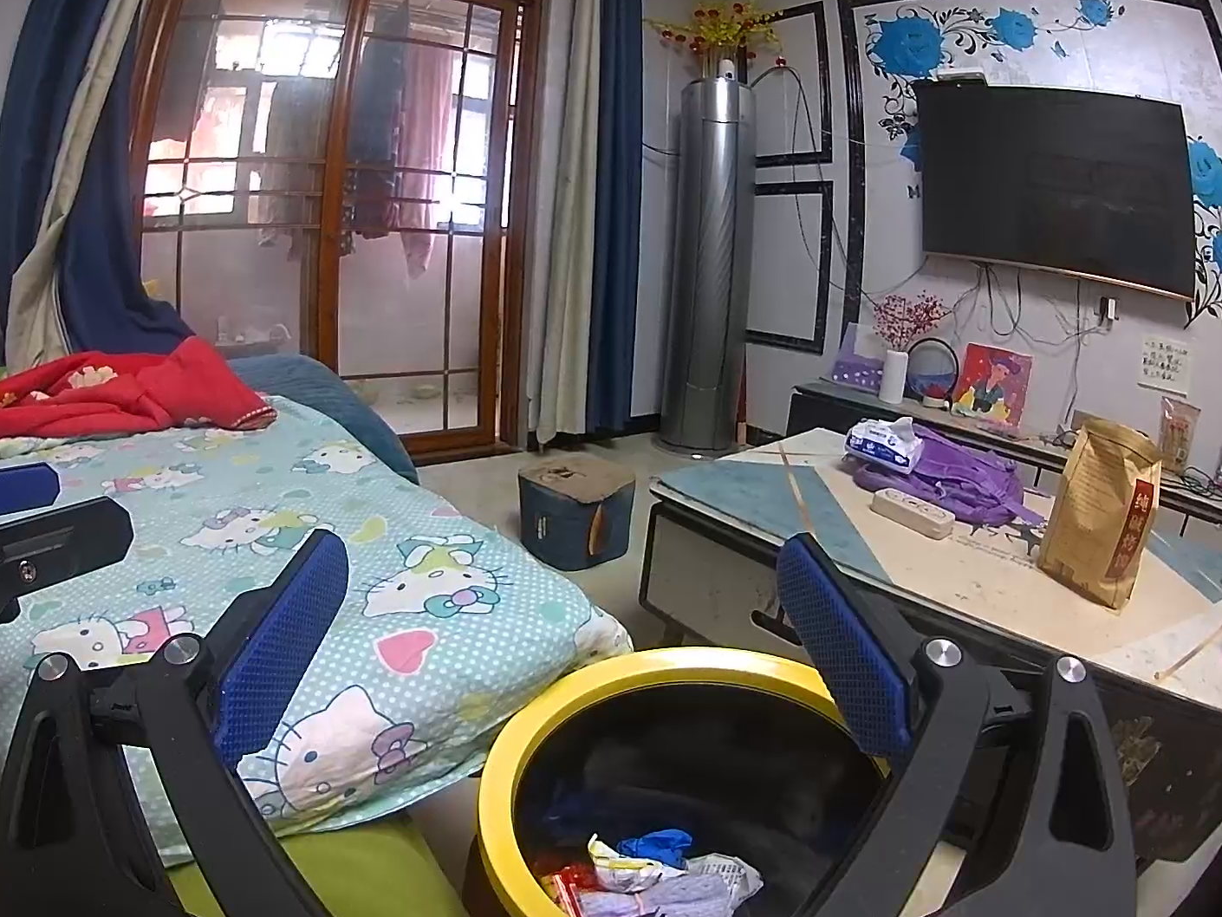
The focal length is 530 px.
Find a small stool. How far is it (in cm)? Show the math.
Pixel: (576, 512)
Opposite edges: (519, 513), (632, 513)
Apparent size = 632 - 519 = 113 px
Physical size: about 31.9 cm
Distance from the camera = focal length * physical size / apparent size = 530 * 31.9 / 113 = 149.6 cm
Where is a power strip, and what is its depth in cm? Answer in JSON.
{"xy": [914, 512], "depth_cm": 73.2}
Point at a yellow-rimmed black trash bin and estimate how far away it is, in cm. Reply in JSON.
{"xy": [507, 759], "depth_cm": 25.6}
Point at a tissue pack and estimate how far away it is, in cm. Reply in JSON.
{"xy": [884, 443], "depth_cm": 91.9}
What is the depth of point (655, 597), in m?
0.971
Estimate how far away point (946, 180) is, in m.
1.580
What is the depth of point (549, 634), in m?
0.312
